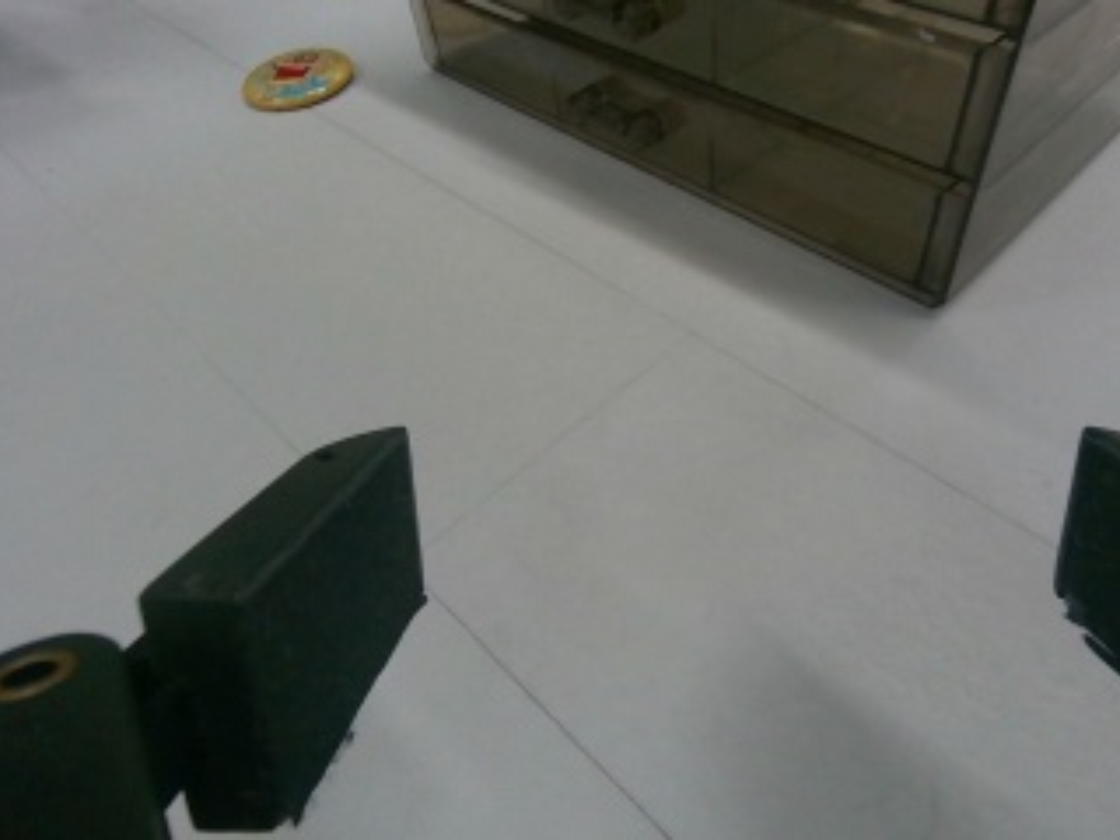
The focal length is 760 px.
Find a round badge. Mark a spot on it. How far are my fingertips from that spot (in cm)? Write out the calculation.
Where the fingertips would meet: pixel (727, 477), depth ~ 11.2 cm
Round badge: pixel (306, 78), depth ~ 29.9 cm
Forward = object depth - fingertip depth = 29.9 - 11.2 = 18.7 cm
Right of the fingertips ~ -15.1 cm
Down from the fingertips ~ -14.4 cm
Distance = sqrt(forward**2 + right**2 + down**2) = sqrt(18.7**2 + (-15.1)**2 + (-14.4)**2) = 28.0 cm
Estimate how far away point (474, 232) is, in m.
0.235
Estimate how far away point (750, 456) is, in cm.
17.4
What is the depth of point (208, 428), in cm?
19.0
